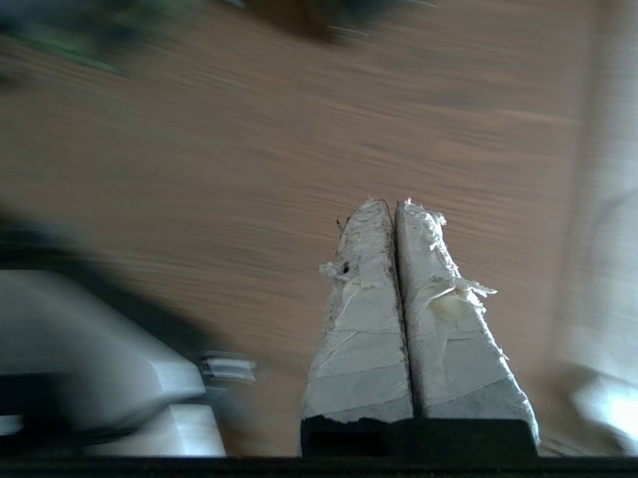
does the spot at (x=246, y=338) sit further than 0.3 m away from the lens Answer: yep
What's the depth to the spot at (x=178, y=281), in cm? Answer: 65.4
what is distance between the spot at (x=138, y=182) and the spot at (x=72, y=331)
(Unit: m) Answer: 0.269
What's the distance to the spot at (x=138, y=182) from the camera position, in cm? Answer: 61.7
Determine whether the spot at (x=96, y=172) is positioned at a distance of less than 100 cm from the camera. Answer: yep
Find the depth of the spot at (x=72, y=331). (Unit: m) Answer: 0.405
